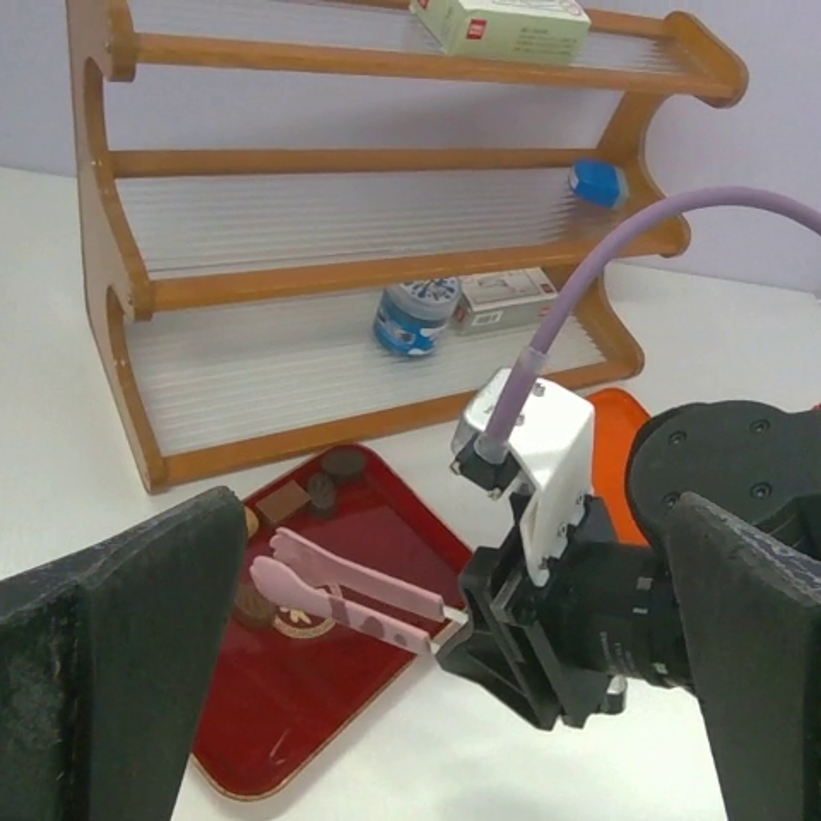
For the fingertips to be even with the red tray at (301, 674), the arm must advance 9 cm.
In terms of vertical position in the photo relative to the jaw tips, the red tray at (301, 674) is further down.
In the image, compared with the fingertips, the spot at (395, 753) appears lower.
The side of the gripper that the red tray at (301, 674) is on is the left.
